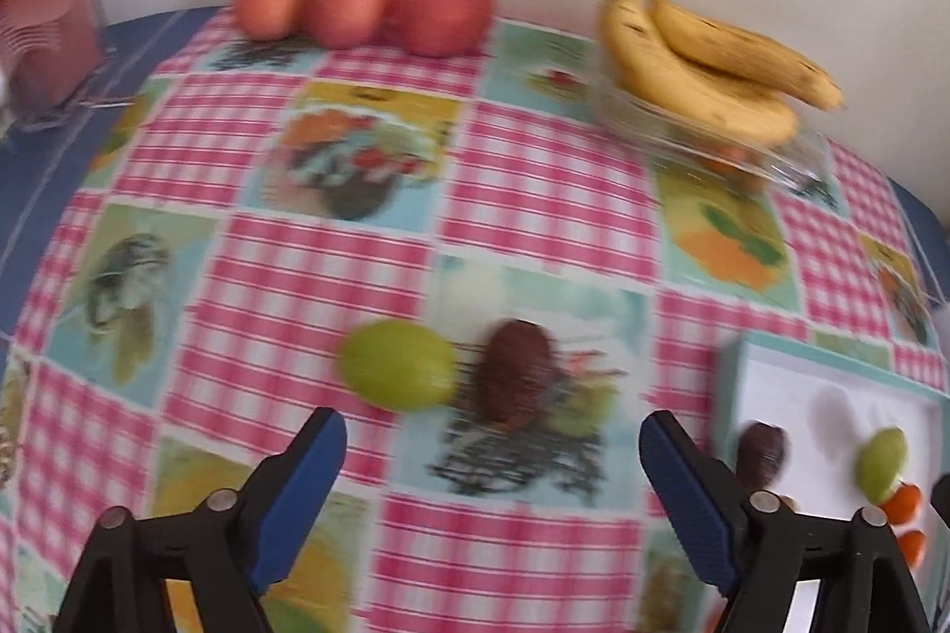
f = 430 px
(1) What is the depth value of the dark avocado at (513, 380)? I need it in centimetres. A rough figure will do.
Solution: 17 centimetres
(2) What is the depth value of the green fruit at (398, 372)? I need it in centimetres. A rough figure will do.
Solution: 16 centimetres
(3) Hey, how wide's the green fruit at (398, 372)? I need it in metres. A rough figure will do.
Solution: 0.05 metres
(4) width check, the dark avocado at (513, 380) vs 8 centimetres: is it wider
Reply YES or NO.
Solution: NO
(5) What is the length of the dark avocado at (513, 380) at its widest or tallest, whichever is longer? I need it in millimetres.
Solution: 47 millimetres
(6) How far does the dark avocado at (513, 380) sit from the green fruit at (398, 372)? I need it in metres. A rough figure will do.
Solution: 0.05 metres
